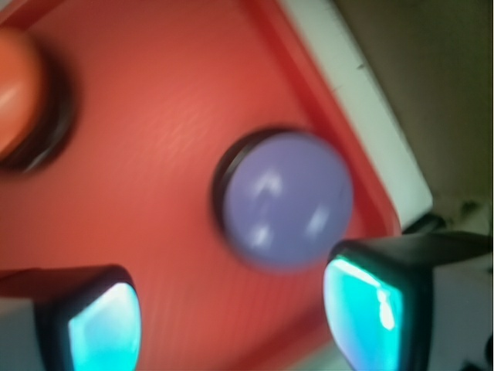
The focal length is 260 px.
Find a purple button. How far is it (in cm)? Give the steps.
Position in the image: (287, 193)
Edges: (221, 193), (351, 205)
Size in pixels = sqrt((351 - 221)**2 + (205 - 193)**2) = 131 px
Real size ~ 7.2 cm
Depth = focal length * real size / size in pixels = 260 * 7.2 / 131 = 14.3 cm
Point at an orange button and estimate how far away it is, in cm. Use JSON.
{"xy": [23, 77], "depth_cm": 12.0}
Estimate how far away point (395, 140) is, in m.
0.185
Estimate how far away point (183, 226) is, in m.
0.168
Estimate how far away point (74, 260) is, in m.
0.162
